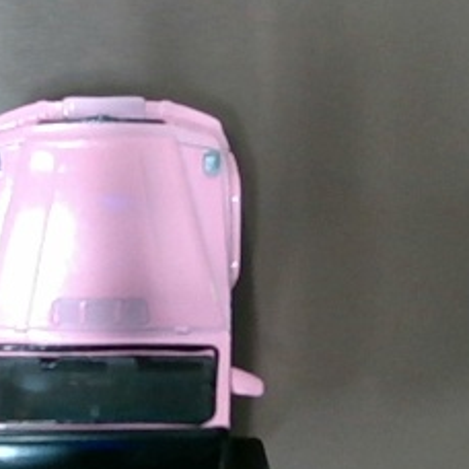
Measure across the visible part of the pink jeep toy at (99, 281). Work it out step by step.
True span ≈ 5.7 cm
Edge pixels: (99, 97), (99, 426)
Apparent span = 426 - 97 = 329 px
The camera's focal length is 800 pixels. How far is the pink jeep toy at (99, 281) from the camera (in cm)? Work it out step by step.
Depth = focal length * true span / apparent span = 800 * 5.7 / 329 = 13.9 cm
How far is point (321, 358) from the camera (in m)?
0.17
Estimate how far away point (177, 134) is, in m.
0.14
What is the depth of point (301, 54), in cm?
16.7
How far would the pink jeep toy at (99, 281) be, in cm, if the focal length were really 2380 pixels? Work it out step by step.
Depth = focal length * true span / apparent span = 2380 * 5.7 / 329 = 41.2 cm
